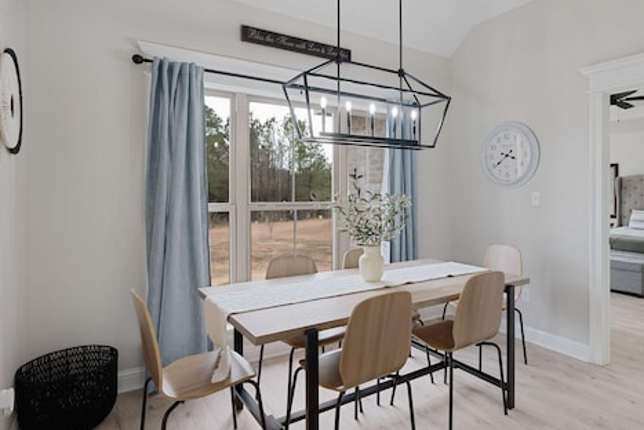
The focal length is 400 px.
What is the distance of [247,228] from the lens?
11.0ft

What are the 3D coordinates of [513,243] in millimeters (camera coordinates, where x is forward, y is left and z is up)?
(3512, -1743, -253)

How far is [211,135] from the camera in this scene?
3194 millimetres

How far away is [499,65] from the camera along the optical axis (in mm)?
3513

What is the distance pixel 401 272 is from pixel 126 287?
183 cm

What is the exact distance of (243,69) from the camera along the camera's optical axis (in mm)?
3108

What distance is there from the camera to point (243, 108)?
3272mm

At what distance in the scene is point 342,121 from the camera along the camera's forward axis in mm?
3717

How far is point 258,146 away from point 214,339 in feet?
5.62

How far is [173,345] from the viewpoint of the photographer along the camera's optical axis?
2858 millimetres

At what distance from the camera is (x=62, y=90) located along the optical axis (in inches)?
102

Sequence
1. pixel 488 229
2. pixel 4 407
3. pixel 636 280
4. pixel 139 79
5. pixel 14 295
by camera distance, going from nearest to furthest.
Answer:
pixel 4 407, pixel 14 295, pixel 139 79, pixel 488 229, pixel 636 280

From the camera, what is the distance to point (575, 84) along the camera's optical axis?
294 centimetres

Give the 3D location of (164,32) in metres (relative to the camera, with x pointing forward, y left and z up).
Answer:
(2.83, 1.06, 1.26)

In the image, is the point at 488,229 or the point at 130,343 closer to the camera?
the point at 130,343

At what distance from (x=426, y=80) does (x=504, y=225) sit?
5.35 ft

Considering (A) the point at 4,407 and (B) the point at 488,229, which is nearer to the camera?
(A) the point at 4,407

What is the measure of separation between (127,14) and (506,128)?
10.1 feet

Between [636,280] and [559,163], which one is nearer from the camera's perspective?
[559,163]

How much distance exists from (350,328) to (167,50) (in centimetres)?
225

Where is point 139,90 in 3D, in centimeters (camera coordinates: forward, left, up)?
(281, 120, 84)

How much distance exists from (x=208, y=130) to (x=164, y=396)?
1.97 metres

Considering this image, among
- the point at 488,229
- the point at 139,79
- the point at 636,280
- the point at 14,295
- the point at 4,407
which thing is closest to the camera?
the point at 4,407
